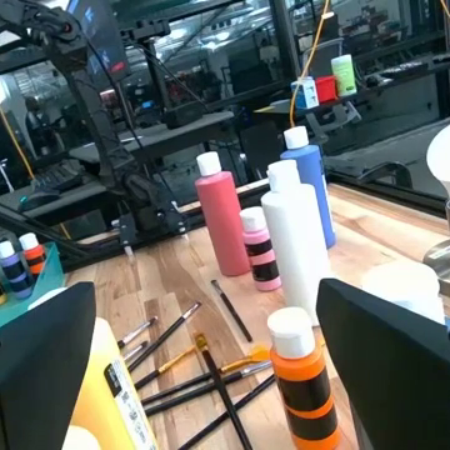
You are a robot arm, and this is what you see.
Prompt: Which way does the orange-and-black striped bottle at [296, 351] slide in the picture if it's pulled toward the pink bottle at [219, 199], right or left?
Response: Left

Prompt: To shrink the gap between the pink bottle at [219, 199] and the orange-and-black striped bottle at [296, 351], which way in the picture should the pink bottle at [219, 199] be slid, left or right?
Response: Right

